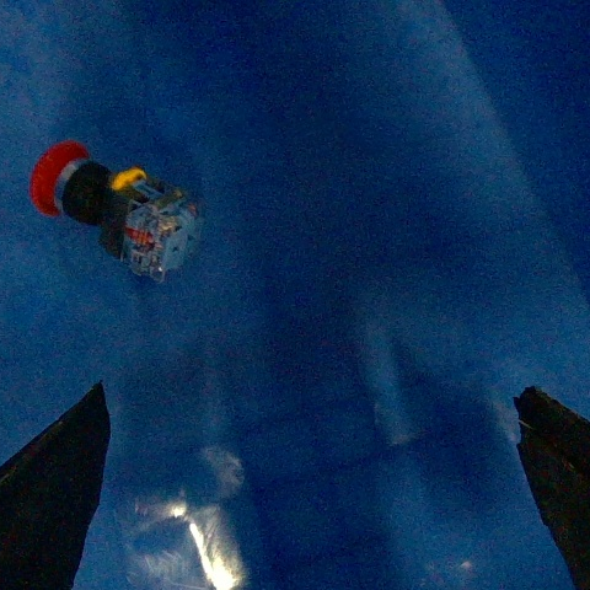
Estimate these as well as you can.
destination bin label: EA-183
### Give me the range from the camera to the red button at (x=114, y=212). I need it in inches.
7.6 in

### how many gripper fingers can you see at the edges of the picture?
there are two, one on each side.

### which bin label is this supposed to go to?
it should go to the bin labelled EA-183.

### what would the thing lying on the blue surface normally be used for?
it looks like a push-button switch, the kind you'd press to stop a machine in an emergency.

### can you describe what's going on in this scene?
a switch with a red mushroom-shaped cap and a black and yellow body is lying on a shiny blue surface, over toward the upper left. two dark gripper fingers poke in from the lower left and lower right, with nothing held between them. the picture is dim and grainy, with a bright reflection near the bottom.

### The red button at (x=114, y=212) sits on which side of the fingers, left or right?
left

